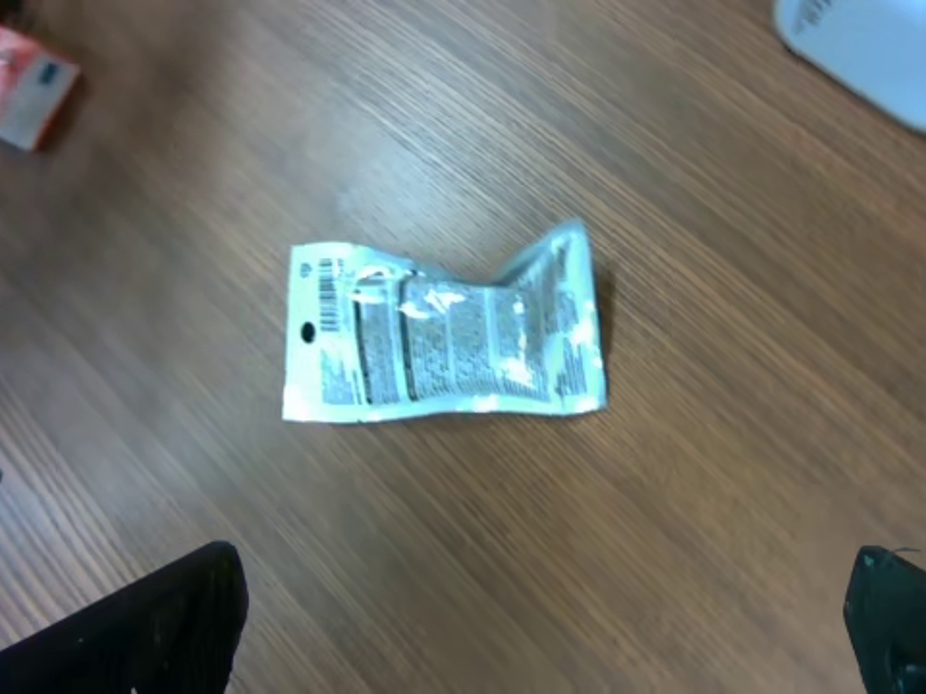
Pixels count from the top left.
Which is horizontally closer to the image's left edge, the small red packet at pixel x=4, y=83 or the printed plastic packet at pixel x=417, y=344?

the small red packet

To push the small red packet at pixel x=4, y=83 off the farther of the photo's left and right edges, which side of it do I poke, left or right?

left

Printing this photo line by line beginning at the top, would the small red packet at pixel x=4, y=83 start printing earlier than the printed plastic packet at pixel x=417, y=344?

yes

